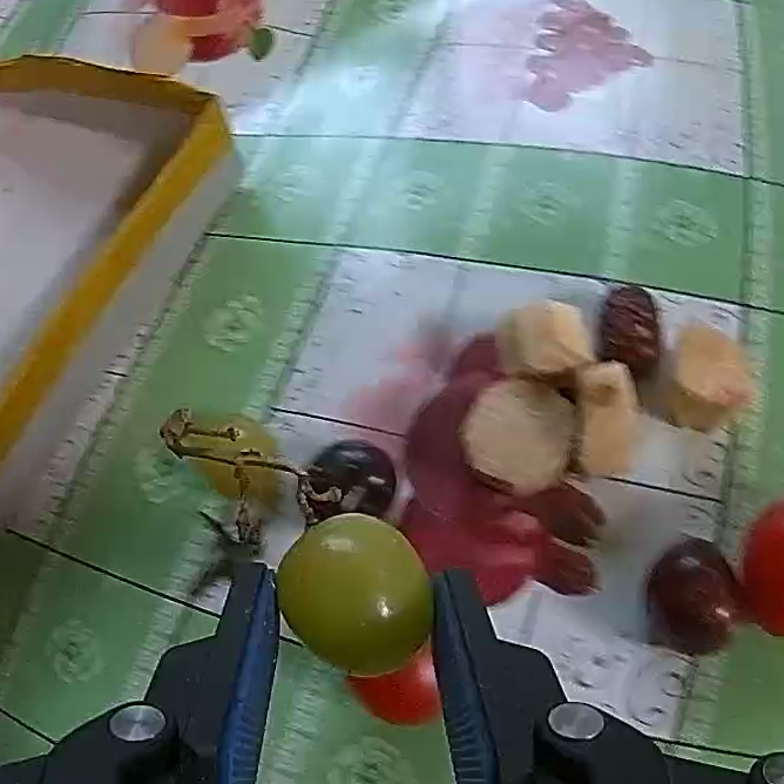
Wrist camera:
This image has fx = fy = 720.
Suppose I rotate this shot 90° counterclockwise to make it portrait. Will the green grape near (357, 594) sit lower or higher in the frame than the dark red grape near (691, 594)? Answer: lower
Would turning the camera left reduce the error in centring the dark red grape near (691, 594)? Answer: no
